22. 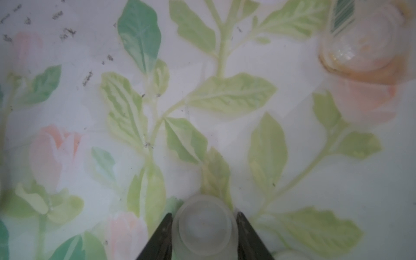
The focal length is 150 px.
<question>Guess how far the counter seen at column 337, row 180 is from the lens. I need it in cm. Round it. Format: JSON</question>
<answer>{"estimate_cm": 9}</answer>
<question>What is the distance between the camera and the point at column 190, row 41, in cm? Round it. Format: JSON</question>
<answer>{"estimate_cm": 10}</answer>
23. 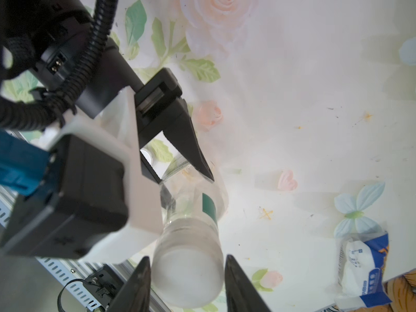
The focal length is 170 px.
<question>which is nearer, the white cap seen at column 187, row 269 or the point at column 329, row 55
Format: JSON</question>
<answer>{"estimate": "white cap seen at column 187, row 269"}</answer>
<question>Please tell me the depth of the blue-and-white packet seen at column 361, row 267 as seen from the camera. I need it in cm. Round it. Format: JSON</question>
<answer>{"estimate_cm": 33}</answer>
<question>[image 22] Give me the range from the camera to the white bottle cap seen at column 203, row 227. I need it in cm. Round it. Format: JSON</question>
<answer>{"estimate_cm": 9}</answer>
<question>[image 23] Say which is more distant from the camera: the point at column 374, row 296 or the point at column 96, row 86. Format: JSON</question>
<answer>{"estimate": "point at column 374, row 296"}</answer>
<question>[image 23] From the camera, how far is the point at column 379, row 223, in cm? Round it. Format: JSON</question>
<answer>{"estimate_cm": 35}</answer>
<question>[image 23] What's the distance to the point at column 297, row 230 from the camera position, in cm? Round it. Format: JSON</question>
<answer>{"estimate_cm": 35}</answer>
